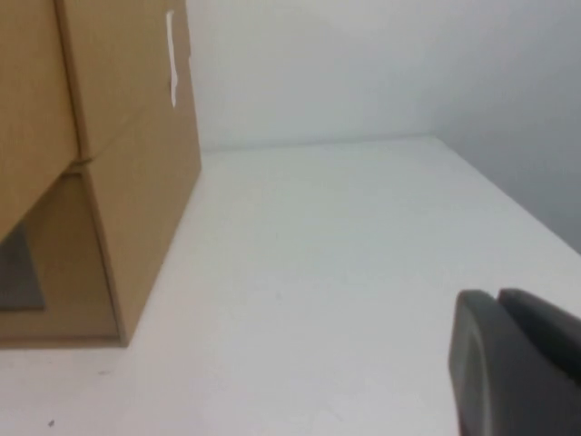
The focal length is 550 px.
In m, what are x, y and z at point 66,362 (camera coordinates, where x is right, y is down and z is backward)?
(-0.137, 0.088, -0.349)

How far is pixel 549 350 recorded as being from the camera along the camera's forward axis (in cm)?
9.1

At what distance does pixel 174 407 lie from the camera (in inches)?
12.43

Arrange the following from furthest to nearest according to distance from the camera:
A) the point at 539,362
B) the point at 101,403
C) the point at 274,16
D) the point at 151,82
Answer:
the point at 274,16 > the point at 151,82 > the point at 101,403 > the point at 539,362

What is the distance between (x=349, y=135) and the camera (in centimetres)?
71.7

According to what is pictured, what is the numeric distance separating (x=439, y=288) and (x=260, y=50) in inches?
15.47

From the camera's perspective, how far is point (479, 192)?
57.5 centimetres

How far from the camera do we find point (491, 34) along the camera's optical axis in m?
0.658

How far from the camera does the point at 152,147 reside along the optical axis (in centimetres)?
43.5

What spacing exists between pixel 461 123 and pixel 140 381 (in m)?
0.538

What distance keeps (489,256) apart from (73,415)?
33.6 centimetres

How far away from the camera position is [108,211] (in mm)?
341

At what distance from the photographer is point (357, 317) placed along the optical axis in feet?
1.273

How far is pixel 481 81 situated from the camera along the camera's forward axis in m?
0.683

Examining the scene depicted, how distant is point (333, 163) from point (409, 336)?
1.049 feet

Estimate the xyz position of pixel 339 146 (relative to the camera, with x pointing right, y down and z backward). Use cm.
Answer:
(7.2, -9.9, -70.1)

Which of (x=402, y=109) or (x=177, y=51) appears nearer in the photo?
(x=177, y=51)

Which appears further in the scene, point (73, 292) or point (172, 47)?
point (172, 47)

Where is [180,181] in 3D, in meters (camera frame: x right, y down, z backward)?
(-0.099, -0.041, -0.526)

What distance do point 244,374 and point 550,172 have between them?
56.3 centimetres

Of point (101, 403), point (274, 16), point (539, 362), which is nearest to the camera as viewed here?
point (539, 362)

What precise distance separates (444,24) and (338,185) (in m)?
0.244

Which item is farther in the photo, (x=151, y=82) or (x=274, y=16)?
(x=274, y=16)
